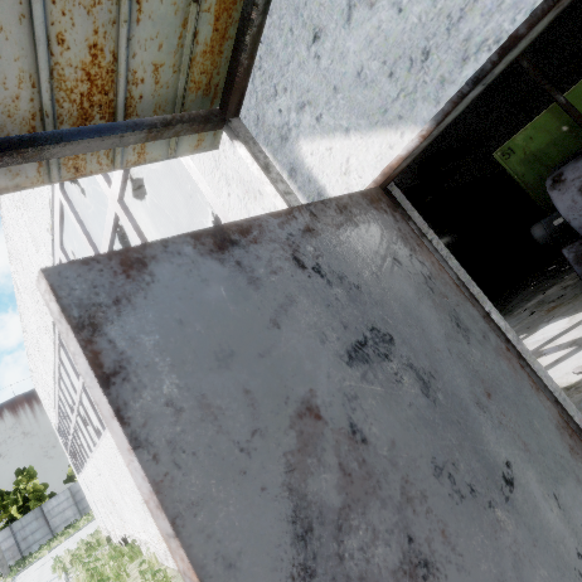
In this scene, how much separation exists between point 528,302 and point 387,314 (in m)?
9.36

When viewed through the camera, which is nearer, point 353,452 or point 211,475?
point 211,475

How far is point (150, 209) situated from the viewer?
33.1ft

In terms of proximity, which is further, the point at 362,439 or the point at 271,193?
the point at 271,193

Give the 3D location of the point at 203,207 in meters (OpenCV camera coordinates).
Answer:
(-2.66, -2.55, 11.79)

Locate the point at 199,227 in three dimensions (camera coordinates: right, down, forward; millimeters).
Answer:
(-3031, -2126, 12928)

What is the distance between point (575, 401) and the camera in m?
4.22

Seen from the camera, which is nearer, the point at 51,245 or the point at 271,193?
the point at 271,193

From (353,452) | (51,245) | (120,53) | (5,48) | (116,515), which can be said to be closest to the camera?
(353,452)

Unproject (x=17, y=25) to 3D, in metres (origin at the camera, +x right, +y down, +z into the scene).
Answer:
(-0.76, -0.73, 1.01)

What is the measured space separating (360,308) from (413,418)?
275 mm

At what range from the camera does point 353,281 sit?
42.3 inches

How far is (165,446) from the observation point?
60 cm

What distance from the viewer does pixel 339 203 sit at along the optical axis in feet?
4.07

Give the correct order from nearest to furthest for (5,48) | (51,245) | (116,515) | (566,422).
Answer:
(5,48), (566,422), (51,245), (116,515)

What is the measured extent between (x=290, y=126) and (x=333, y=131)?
23 centimetres

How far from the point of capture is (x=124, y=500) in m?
9.49

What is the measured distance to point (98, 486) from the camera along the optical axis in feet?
41.6

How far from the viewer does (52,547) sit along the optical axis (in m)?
31.6

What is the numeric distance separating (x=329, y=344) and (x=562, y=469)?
793 mm

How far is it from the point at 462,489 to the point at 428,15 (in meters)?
1.23

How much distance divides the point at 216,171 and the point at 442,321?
4.76ft

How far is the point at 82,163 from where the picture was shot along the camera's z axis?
4.89 feet
